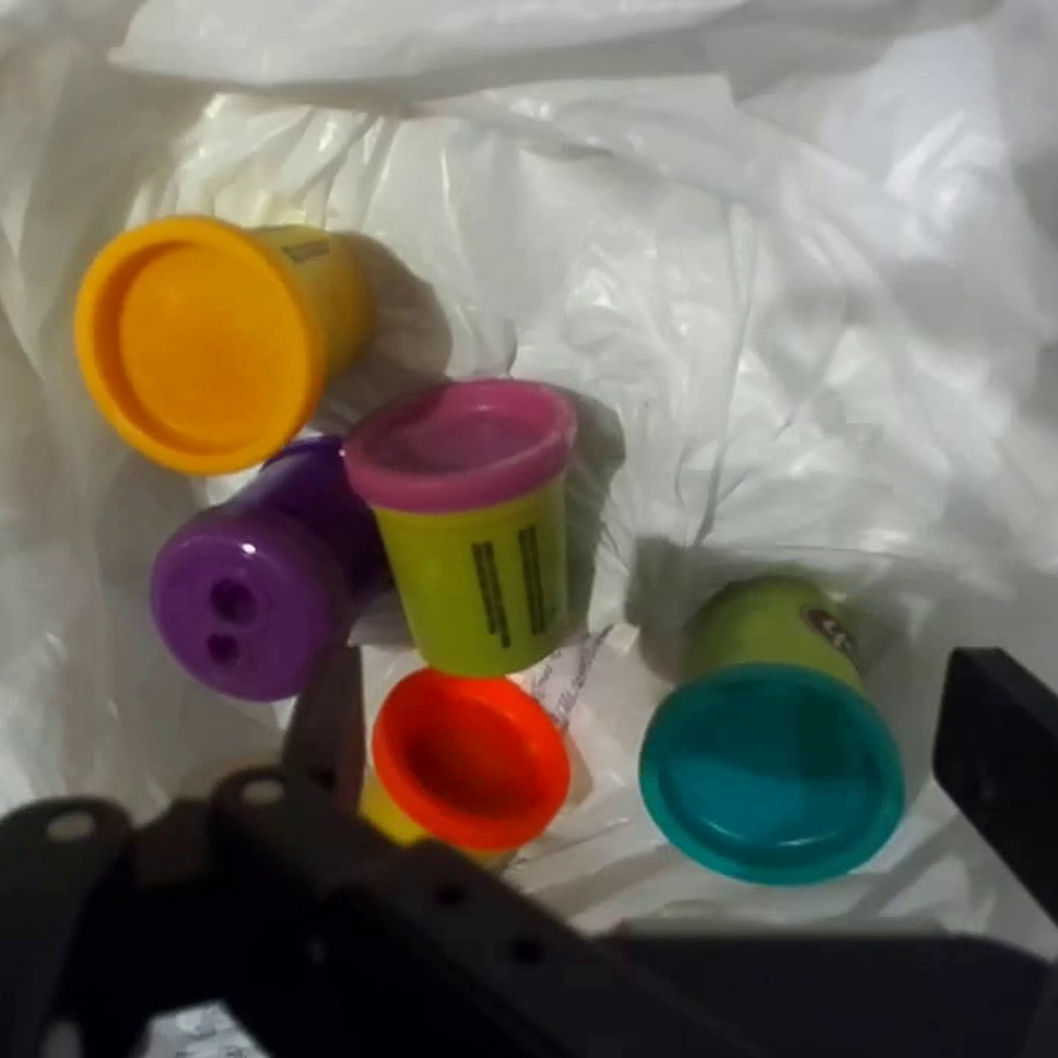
The teal-lidded green tub at pixel (770, 750) is roughly 5 cm across.
Weighing the purple tub at pixel (259, 588) against the red-lidded yellow tub at pixel (469, 757) for camera distance, the nearer is the purple tub.
distance from the red-lidded yellow tub at pixel (469, 757) to the orange tub at pixel (212, 344) is roughly 12 cm
